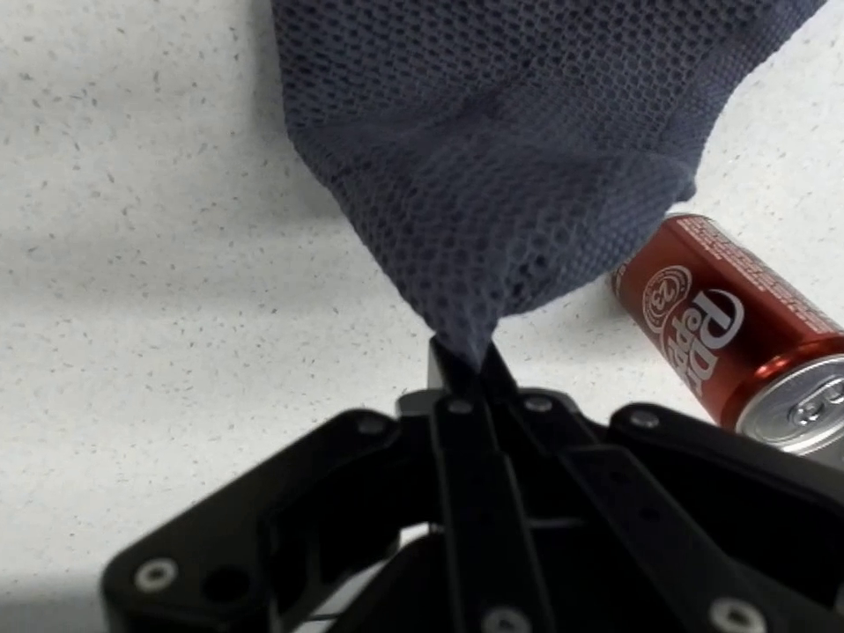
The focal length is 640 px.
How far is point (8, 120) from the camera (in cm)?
23.8
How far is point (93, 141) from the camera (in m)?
0.248
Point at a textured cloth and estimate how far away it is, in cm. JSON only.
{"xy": [467, 104], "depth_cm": 24.0}
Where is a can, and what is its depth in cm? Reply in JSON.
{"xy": [776, 371], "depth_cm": 23.1}
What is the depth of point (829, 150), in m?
0.296
